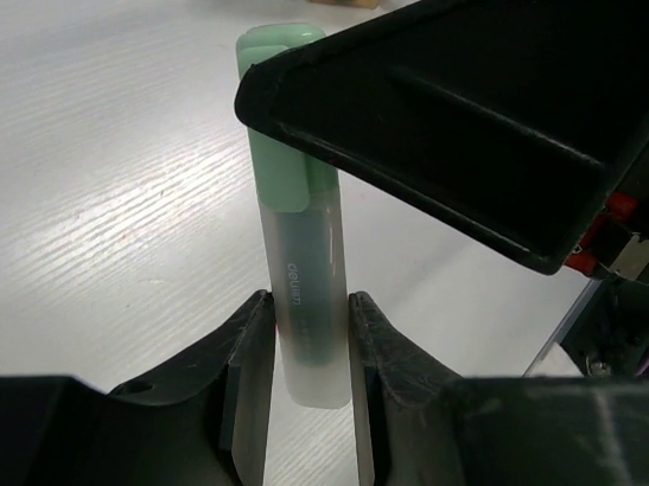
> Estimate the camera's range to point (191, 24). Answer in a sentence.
In this image, the depth of point (191, 24) is roughly 34.5 centimetres.
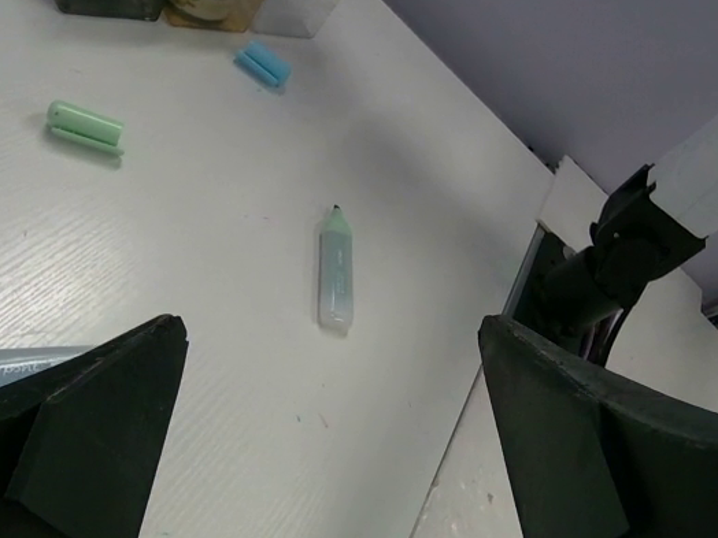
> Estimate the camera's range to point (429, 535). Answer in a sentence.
In this image, the depth of point (429, 535) is roughly 31.7 centimetres.
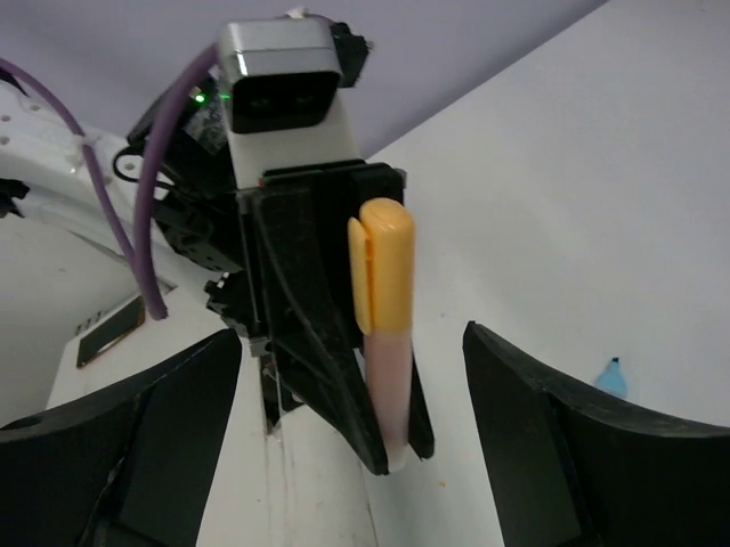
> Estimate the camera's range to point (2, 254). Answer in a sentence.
In this image, the depth of point (2, 254) is roughly 71.5 centimetres.
